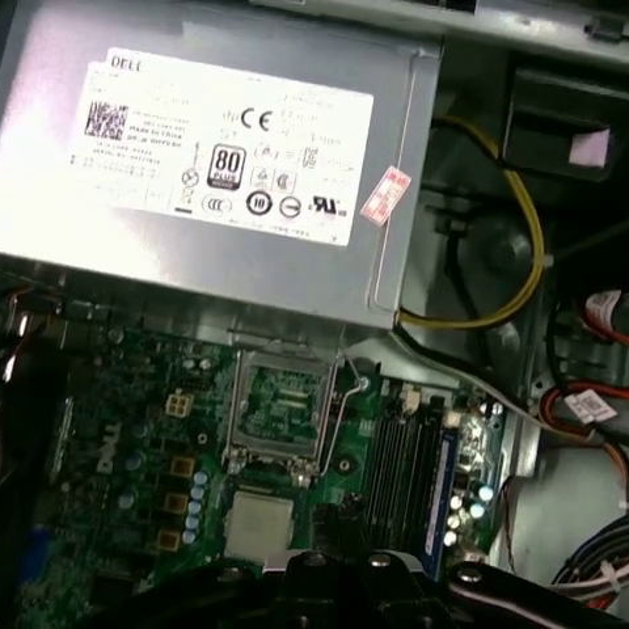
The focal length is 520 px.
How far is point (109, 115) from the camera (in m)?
0.138
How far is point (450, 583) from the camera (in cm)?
10.5
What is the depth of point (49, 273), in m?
0.158
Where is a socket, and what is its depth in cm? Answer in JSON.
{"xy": [282, 405], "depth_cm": 27.1}
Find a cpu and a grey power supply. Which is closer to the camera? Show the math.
Cpu: pixel (261, 523), depth ≈ 26.1 cm
Grey power supply: pixel (151, 157), depth ≈ 13.7 cm
Compare the depths: 13.7 < 26.1
Closer to the camera: grey power supply
